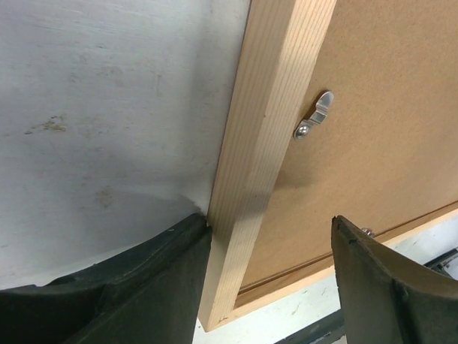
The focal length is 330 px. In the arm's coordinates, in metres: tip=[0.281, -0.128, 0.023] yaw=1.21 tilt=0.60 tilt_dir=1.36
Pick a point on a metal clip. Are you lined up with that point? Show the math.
Metal clip: pixel (323, 103)
Where the gripper would land if lowered vertically: (249, 197)
Error right in the image ≈ 0.035 m
Error up in the image ≈ 0.045 m
Image right, in the arm's axes = (cos(yaw), sin(yaw)) = (cos(1.21), sin(1.21)) = (0.353, 0.936)
Image up, in the arm's axes = (-sin(yaw), cos(yaw)) = (-0.936, 0.353)
Move = error right × image right + error up × image up = 0.035 × (0.353, 0.936) + 0.045 × (-0.936, 0.353) = (-0.030, 0.049) m
New position = tip + move = (0.281, -0.128) + (-0.030, 0.049) = (0.251, -0.079) m
Length of the move = √((-0.030)² + 0.049²) = 0.057 m
Lined up (within 0.02 m)? 0.057 ≥ 0.02, so no
